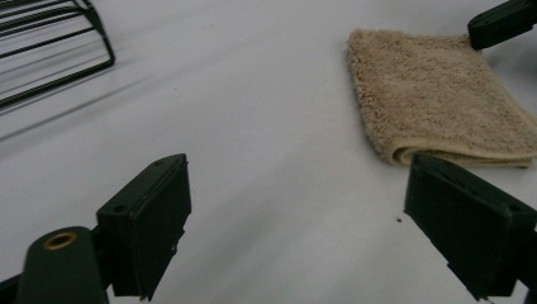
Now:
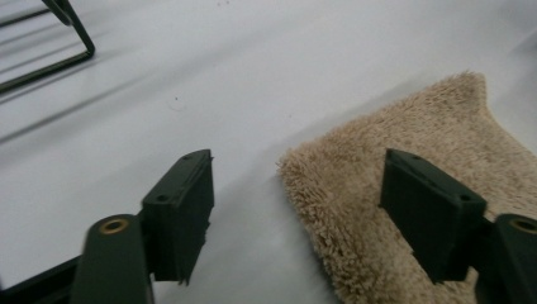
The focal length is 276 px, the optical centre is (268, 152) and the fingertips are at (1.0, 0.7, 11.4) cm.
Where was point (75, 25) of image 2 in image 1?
[104, 40]
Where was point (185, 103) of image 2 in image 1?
[182, 92]
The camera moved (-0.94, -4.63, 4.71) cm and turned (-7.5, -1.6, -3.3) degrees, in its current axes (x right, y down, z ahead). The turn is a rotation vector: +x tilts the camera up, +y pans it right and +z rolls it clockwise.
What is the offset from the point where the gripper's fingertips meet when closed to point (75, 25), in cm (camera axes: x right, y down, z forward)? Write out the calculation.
Match in image 1: (104, 40)
Lens distortion: small
Corrected for the turn = (104, 40) rotated by (7.5, 1.6, 3.3) degrees = (112, -12)
Parallax in x = 112 - 75 = 37 px
Pixels from centre = 112 - 268 = -156 px
Depth = (focal length * move right - pixels from centre * move ahead) / parallax = (276 * (-0.94) - (-156) * 4.71) / 37 = (-259.44 - (-734.76)) / 37 = 475.32 / 37 = 12.8 cm
Right of the camera ~ -9.1 cm
Down from the camera ~ -6.0 cm
From the fingertips = (right, down, depth) - fingertips = (-9.1, -6.0, 12.8) - (1.0, 0.7, 11.4) = (-10.1, -6.7, 1.4) cm
Between the fingers? no
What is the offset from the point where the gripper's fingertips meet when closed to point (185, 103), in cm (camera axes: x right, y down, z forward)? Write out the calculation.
Match in image 1: (182, 92)
Lens distortion: small
Corrected for the turn = (182, 92) rotated by (7.5, 1.6, 3.3) degrees = (192, 49)
Parallax in y = 49 - 103 = -54 px
Pixels from centre = 49 - 152 = -103 px
Depth = (focal length * move down - pixels from centre * move ahead) / parallax = (276 * (-4.63) - (-103) * 4.71) / (-54) = (-1277.88 - (-485.13)) / (-54) = -792.75 / (-54) = 14.7 cm
Right of the camera = (x - centre x) * depth / focal length = (185 - 268) * 14.7 / 276 = -4.4 cm
Down from the camera = (y - centre y) * depth / focal length = (103 - 152) * 14.7 / 276 = -2.6 cm
From the fingertips = (right, down, depth) - fingertips = (-4.4, -2.6, 14.7) - (1.0, 0.7, 11.4) = (-5.4, -3.3, 3.3) cm
Between the fingers? no
